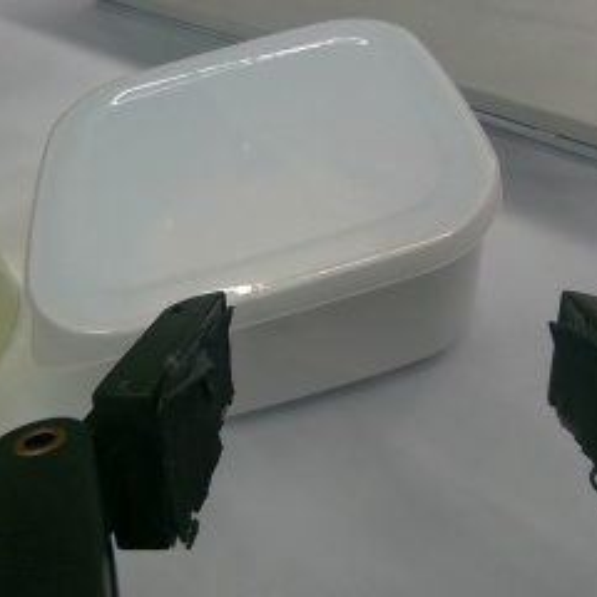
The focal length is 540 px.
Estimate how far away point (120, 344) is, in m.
0.12
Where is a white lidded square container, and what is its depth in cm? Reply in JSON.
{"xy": [262, 217], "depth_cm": 13.9}
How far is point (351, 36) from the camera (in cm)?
18.3
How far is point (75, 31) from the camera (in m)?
0.36
